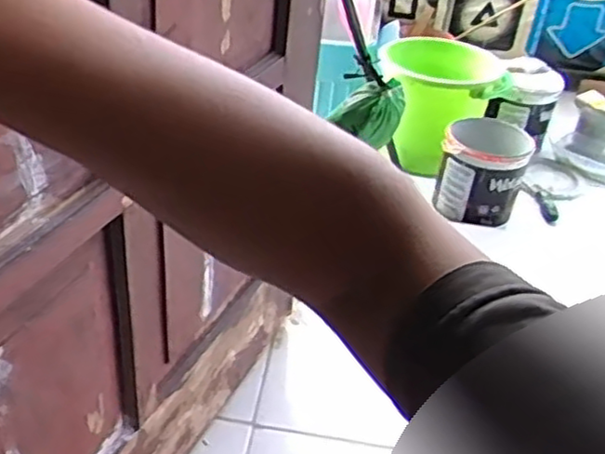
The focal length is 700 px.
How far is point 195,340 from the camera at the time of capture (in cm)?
87.0

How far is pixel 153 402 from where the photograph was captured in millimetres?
802

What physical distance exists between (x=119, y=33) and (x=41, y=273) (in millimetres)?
326

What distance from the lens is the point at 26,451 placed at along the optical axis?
598 millimetres

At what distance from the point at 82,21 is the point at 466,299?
0.615 ft

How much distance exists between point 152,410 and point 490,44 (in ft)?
6.075

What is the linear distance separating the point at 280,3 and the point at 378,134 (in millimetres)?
645

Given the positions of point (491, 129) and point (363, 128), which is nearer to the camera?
point (363, 128)

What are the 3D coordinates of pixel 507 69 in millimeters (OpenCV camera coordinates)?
(532, -409, 1845)

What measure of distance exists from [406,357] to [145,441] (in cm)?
59.1

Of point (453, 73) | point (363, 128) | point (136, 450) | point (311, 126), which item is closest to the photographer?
point (311, 126)

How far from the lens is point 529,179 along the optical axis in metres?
1.910

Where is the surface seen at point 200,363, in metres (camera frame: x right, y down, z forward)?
(-0.133, 0.177, 0.902)

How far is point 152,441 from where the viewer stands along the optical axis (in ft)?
2.688

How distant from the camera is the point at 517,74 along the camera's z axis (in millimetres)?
2004

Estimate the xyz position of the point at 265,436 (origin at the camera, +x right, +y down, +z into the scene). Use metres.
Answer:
(-0.054, 0.305, 1.013)

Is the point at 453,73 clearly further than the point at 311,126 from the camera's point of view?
Yes

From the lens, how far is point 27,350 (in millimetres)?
552

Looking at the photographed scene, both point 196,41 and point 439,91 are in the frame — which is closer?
point 196,41

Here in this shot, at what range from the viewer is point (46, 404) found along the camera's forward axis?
0.608m

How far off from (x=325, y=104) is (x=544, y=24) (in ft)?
3.416

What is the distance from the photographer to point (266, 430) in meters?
1.024

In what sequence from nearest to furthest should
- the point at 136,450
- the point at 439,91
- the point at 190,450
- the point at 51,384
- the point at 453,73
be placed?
the point at 51,384
the point at 136,450
the point at 190,450
the point at 439,91
the point at 453,73
